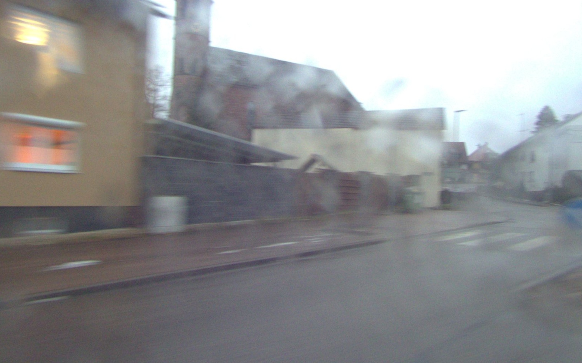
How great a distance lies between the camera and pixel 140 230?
978cm

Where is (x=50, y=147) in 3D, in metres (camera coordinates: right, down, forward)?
(-6.02, -0.81, 8.90)

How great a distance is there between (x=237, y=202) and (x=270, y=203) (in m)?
1.53

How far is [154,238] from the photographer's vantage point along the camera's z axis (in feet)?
29.2

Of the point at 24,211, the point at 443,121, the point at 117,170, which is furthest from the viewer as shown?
the point at 443,121

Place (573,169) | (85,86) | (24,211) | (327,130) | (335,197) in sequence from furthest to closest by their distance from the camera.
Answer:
(573,169) > (327,130) > (335,197) > (85,86) > (24,211)

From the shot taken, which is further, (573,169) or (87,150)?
(573,169)

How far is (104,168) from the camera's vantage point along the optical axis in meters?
9.79

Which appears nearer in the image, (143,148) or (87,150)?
(87,150)

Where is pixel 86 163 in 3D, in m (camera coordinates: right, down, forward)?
(-5.41, -0.45, 9.44)

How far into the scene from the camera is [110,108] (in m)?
9.88

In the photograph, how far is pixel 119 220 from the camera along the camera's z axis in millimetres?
10107

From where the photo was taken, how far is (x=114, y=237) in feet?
29.1

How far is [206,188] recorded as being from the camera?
11281mm

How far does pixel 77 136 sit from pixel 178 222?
3.43 metres

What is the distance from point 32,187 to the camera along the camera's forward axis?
8588 mm

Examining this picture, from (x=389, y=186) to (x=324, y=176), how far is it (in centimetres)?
522

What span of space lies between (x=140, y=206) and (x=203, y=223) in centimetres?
193

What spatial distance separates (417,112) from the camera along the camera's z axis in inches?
1058

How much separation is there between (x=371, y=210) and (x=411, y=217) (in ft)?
7.24

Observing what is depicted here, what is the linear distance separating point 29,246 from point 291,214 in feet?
27.5

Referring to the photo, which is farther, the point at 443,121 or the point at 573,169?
the point at 573,169

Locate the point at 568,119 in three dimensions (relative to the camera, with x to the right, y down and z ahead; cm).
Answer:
(2927, -624, 3963)
